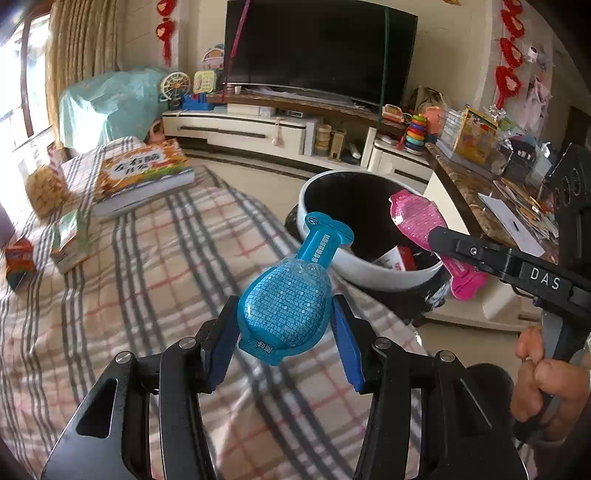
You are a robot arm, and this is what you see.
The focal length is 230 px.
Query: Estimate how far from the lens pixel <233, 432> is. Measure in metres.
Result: Along the camera's viewing axis, pixel <233, 432> is 0.110 metres out.
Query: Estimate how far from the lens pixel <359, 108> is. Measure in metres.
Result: Along the camera's viewing axis, pixel <359, 108> is 1.167 metres out.
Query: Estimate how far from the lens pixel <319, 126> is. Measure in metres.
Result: Along the camera's viewing axis, pixel <319, 126> is 1.233 metres out.
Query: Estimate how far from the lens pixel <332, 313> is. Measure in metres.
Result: Along the camera's viewing axis, pixel <332, 313> is 0.110 metres out.
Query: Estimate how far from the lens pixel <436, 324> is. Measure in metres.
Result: Along the camera's viewing axis, pixel <436, 324> is 0.649 metres out.
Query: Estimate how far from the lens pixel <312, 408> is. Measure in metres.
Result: Along the camera's viewing axis, pixel <312, 408> is 0.127 metres out.
